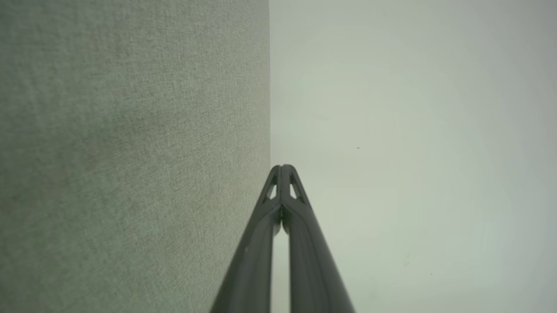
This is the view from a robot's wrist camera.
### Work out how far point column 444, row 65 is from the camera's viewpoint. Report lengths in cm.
Roughly 34.4 cm from the viewpoint.

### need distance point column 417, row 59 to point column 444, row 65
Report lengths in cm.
About 4.9 cm, straight-line.

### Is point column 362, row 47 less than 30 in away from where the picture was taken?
Yes

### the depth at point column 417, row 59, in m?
Roughly 0.345 m from the viewpoint.

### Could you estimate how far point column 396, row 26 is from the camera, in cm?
Around 34.5 cm.

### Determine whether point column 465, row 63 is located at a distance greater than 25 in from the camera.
No

